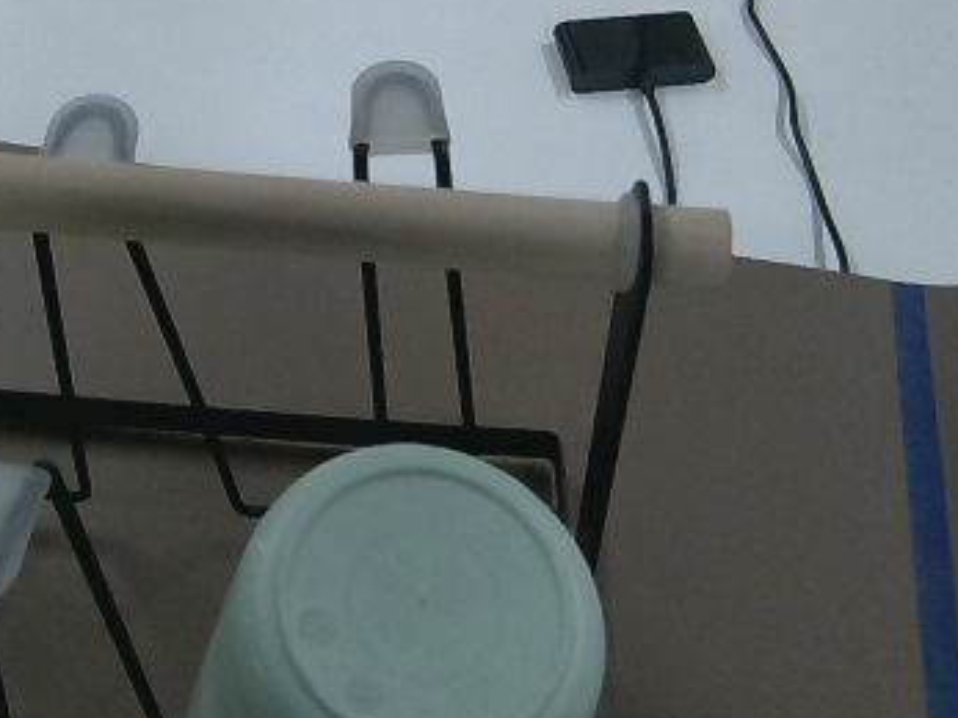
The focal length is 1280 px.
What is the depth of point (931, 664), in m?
0.339
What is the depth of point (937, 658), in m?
0.340
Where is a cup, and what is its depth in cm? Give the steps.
Pixel: (401, 677)
Edge pixels: (211, 643), (603, 643)
Size in pixels = 603 − 211 = 392 px
Real size ≈ 6.0 cm
Distance = focal length × real size ÷ size in pixels = 1280 × 6.0 ÷ 392 = 19.6 cm
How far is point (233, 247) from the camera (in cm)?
22.9
